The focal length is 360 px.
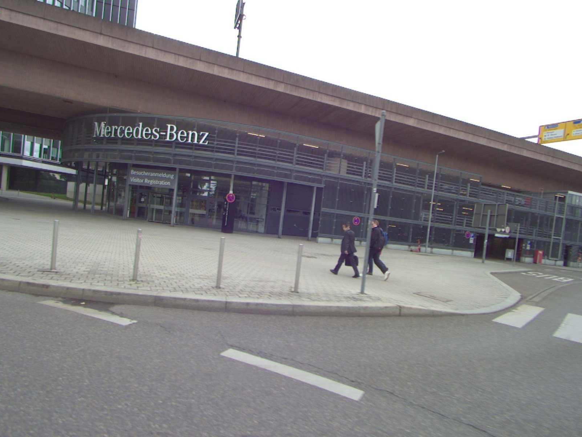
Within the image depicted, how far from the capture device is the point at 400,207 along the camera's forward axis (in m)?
33.2

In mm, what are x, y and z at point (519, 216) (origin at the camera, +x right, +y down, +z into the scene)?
(26957, -190, 43934)

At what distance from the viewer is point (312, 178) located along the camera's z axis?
2594 centimetres

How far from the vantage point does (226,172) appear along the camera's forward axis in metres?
23.9

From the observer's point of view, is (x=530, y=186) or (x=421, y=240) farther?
(x=530, y=186)

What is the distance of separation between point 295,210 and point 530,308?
2127cm

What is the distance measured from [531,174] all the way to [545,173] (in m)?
1.31

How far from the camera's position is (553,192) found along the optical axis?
1619 inches

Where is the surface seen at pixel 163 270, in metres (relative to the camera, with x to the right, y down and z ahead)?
(-2.91, 1.14, 8.00)

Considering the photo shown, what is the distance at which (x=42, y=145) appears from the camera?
207 feet

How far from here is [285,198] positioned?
26.4 meters

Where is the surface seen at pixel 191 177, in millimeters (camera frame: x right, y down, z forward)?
(-7755, -3029, 27679)

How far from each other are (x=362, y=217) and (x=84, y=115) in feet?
76.9

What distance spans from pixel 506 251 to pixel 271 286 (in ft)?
149

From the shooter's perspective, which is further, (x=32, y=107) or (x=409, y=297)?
(x=32, y=107)

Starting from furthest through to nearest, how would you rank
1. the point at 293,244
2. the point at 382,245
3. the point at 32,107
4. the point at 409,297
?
the point at 32,107
the point at 293,244
the point at 382,245
the point at 409,297

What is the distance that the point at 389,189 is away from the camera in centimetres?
2934

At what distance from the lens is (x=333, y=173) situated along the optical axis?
88.3 ft

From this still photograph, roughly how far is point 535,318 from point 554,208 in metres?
37.2

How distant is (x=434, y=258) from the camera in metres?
25.8

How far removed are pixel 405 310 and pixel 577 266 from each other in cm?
4449

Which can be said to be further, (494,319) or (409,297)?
(409,297)

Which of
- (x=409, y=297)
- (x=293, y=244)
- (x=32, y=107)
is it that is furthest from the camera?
(x=32, y=107)
